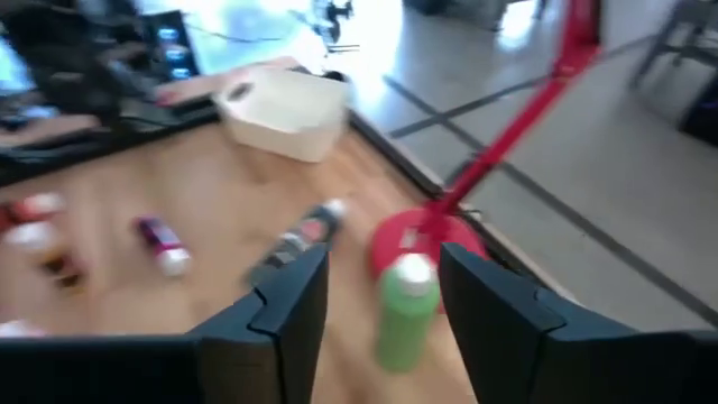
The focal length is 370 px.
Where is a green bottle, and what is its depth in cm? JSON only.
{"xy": [407, 282], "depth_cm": 27.5}
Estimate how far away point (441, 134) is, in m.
2.049
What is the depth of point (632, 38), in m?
2.915
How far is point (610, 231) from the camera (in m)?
1.588
